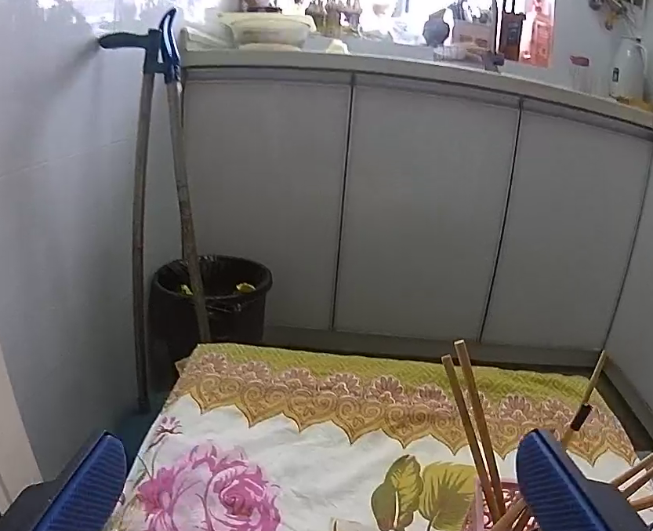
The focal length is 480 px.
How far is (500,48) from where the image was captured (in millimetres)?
1505

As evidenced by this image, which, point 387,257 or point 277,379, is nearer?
point 277,379

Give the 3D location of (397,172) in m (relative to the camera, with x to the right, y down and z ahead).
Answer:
(0.169, -0.221, 1.131)

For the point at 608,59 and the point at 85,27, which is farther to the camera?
the point at 608,59

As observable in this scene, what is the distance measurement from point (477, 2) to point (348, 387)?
1.486 m

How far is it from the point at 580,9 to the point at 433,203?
3.538ft

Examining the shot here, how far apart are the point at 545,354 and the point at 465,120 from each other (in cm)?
70.3

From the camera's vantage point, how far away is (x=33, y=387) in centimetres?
56.4

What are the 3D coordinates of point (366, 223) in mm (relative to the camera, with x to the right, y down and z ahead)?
(97, -104, 1177)

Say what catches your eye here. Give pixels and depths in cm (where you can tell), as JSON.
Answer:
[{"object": "black bin", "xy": [210, 297]}, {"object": "mop handle", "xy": [184, 196], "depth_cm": 73.8}]

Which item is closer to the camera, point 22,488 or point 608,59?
point 22,488

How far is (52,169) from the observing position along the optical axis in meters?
0.598

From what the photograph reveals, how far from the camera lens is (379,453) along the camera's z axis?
0.515 meters

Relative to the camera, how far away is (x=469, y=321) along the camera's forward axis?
4.127 feet

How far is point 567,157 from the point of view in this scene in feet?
3.574

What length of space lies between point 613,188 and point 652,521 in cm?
93.9

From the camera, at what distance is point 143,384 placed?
0.851 m

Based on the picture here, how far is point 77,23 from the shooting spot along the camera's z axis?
0.589 metres
